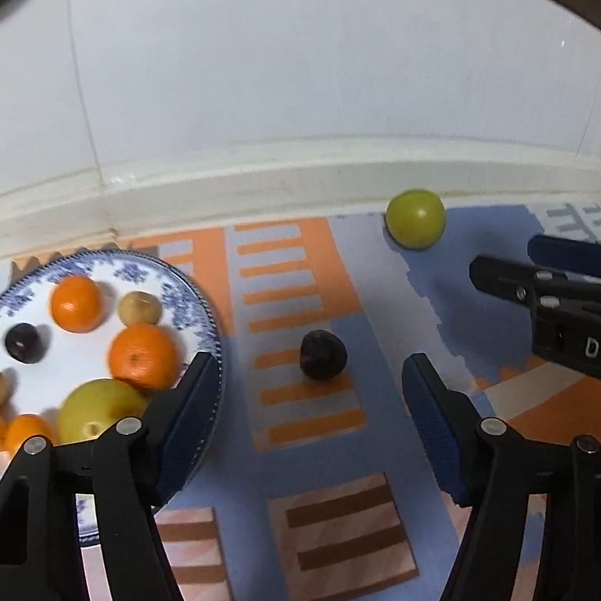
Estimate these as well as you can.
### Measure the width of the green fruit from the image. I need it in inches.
Around 2 inches, I'd say.

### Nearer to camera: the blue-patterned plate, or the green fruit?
It's the blue-patterned plate.

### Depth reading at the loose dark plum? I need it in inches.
Maybe 7 inches.

